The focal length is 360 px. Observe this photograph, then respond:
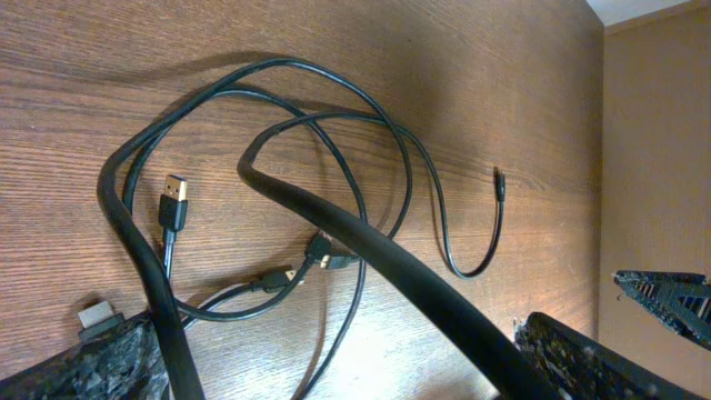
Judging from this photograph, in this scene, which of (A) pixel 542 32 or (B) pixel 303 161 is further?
(A) pixel 542 32

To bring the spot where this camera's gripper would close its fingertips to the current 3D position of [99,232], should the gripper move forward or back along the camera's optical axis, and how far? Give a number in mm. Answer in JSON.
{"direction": "forward", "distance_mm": 100}

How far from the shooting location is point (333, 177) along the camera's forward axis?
0.306m

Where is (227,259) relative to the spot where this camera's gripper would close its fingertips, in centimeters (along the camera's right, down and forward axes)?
(-8.7, 0.6, 14.9)

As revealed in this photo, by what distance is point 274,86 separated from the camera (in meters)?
0.267

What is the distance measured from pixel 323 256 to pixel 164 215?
121 mm

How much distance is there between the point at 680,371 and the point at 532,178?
0.589 m

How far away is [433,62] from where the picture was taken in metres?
0.400

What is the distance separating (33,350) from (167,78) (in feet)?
0.527

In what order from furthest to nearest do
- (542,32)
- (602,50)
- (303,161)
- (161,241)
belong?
(602,50) > (542,32) > (303,161) > (161,241)

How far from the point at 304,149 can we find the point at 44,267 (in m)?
0.174

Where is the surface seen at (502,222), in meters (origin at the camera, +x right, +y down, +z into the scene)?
(0.209, 0.031, 0.514)

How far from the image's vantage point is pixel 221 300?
24.0cm

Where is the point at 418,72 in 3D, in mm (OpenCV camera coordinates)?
(66, -136, 382)

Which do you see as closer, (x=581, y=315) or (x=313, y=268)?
(x=313, y=268)

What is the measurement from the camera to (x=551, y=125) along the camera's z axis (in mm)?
640

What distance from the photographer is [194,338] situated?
23.0 cm

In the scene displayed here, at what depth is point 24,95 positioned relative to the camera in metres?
0.174

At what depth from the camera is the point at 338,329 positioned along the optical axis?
31.2 cm

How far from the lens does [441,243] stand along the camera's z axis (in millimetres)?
415

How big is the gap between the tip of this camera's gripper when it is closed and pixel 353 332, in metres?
0.245

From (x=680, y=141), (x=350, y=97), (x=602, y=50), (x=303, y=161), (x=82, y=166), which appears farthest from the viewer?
(x=602, y=50)

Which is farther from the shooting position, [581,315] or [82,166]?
[581,315]

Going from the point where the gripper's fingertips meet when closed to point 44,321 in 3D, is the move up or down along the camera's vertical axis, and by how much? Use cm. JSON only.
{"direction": "down", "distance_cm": 2.7}

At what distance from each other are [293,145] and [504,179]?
34.6 cm

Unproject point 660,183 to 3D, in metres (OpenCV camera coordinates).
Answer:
(0.679, -0.038, 0.797)

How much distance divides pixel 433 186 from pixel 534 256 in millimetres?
307
